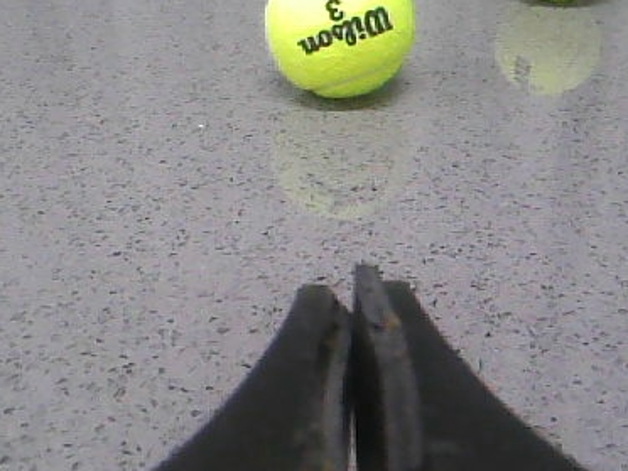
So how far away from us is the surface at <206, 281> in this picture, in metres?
around 0.260 metres
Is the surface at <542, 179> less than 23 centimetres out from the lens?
no
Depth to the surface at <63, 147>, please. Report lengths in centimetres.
around 34.2 centimetres
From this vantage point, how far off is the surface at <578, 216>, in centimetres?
around 28.9 centimetres
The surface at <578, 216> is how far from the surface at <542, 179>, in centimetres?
around 2.8 centimetres
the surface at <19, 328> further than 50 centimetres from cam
no
